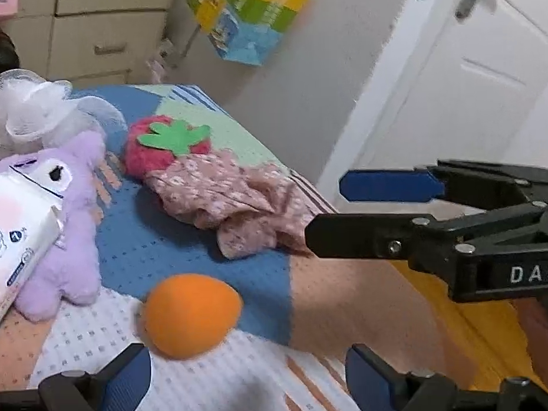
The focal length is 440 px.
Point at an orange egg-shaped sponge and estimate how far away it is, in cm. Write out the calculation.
Position in the image: (192, 314)
Edge pixels: (167, 358), (208, 276)
Apparent span = √((208 - 167)² + (358 - 276)²) = 92 px
Actual span ≈ 4.5 cm
Depth = focal length · actual span / apparent span = 440 · 4.5 / 92 = 21.5 cm
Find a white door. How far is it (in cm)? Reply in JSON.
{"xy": [486, 33], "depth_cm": 80.3}
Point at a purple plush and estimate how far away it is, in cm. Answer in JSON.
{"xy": [74, 204], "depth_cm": 22.2}
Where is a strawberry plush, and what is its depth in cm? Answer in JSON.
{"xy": [168, 145], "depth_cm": 28.3}
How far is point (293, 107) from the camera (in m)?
0.882
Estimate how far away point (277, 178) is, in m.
0.266
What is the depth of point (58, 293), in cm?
20.3
